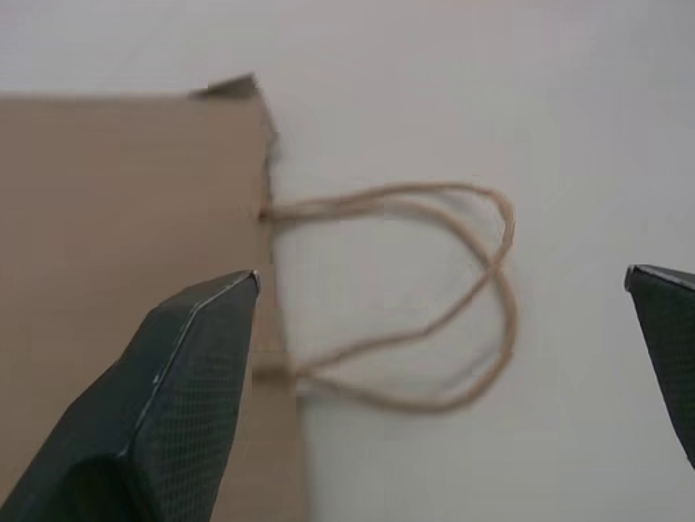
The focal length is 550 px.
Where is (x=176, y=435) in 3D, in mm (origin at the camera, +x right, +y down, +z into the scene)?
(-20, 21, 66)

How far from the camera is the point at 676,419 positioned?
0.08 m

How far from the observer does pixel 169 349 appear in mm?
68

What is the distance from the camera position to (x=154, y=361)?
0.07 meters

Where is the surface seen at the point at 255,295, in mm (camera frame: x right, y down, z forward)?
(-17, 6, 101)

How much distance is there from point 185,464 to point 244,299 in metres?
0.03

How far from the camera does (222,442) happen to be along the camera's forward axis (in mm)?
80

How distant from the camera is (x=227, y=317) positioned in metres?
0.09

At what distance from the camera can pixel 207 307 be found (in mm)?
77

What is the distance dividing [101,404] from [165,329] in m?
0.01

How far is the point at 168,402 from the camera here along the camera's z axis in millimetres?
65

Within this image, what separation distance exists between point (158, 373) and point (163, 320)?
0.01 m

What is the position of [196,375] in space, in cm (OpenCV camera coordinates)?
(-2.0, 1.5, 7.1)

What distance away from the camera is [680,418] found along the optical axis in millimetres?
82

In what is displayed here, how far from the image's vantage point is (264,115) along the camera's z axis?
0.845 ft
